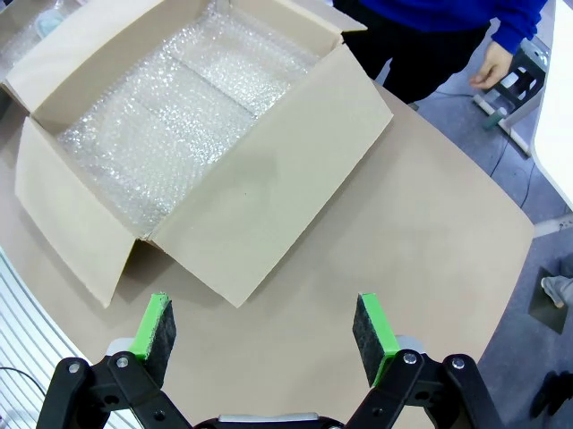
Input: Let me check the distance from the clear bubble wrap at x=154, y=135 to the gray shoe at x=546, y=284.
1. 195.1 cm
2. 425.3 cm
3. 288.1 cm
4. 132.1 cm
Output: 1. 195.1 cm
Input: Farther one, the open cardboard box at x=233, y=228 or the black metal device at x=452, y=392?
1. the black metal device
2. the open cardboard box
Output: 2. the open cardboard box
